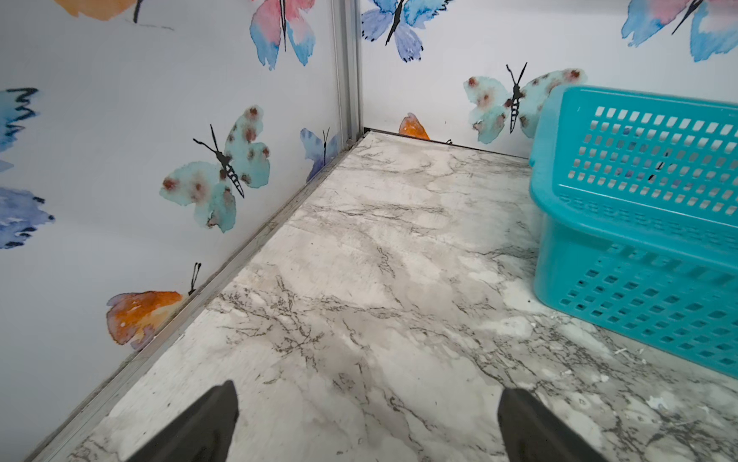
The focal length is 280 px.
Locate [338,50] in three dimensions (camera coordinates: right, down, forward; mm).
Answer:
(-49, -268, 460)

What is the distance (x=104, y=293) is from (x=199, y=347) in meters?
0.11

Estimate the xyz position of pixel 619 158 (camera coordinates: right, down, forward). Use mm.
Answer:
(282, -76, 326)

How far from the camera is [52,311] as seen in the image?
0.22m

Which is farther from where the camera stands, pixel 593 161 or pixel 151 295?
pixel 593 161

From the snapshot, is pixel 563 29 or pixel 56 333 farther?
pixel 563 29

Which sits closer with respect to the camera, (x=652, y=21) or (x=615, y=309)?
(x=615, y=309)

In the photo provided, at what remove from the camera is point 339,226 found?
0.32 meters

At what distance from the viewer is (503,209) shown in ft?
1.10

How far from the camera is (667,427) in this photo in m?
0.18

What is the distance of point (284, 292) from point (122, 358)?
0.559 feet

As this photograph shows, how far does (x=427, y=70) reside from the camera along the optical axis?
1.455 ft

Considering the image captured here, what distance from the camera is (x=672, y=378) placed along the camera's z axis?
0.656 ft

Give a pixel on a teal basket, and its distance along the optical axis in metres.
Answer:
(660, 244), 0.145 metres

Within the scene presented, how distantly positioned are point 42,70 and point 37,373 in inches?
8.23

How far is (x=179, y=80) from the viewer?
271mm

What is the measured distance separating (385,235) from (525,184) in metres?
0.21

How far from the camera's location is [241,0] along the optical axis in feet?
1.01
